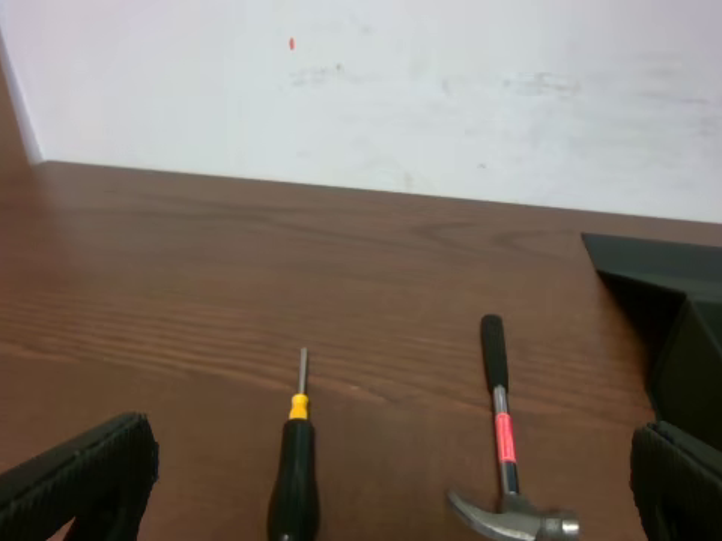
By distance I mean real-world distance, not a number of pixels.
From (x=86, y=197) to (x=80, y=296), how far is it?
22.9 cm

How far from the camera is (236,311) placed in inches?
16.32

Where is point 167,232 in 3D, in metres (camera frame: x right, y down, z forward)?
(-0.204, -0.041, 0.533)

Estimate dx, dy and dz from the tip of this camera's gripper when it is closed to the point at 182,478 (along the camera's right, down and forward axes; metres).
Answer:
(-0.106, 0.083, 0.185)

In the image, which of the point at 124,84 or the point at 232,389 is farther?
the point at 124,84

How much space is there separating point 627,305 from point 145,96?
0.604 metres

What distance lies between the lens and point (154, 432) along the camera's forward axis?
308mm

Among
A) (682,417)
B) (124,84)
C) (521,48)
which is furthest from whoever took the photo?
(124,84)

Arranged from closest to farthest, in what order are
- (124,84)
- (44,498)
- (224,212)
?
(44,498)
(224,212)
(124,84)

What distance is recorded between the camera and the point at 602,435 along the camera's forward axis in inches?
11.84

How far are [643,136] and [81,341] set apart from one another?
22.89 inches

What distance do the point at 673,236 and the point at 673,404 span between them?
0.307 meters

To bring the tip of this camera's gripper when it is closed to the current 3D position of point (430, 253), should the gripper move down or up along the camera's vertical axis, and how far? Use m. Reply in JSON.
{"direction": "up", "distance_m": 0.052}

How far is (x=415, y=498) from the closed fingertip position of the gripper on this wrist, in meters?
0.195

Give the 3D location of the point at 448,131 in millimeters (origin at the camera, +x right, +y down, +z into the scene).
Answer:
(104, -163, 567)

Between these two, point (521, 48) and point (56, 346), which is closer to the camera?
point (56, 346)

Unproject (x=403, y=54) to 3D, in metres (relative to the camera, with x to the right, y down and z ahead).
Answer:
(0.048, -0.237, 0.534)

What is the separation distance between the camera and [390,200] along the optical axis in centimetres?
60.1

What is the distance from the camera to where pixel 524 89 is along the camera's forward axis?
0.525 meters

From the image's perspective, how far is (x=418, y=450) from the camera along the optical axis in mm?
293

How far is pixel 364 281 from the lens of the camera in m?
0.452

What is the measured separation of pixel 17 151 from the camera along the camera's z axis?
682mm

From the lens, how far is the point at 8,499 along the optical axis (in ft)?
0.214

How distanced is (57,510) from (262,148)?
595mm

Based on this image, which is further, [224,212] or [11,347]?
[224,212]

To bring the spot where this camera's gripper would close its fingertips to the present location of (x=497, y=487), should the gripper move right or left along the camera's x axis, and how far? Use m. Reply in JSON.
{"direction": "right", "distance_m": 0.071}

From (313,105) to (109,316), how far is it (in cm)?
32.9
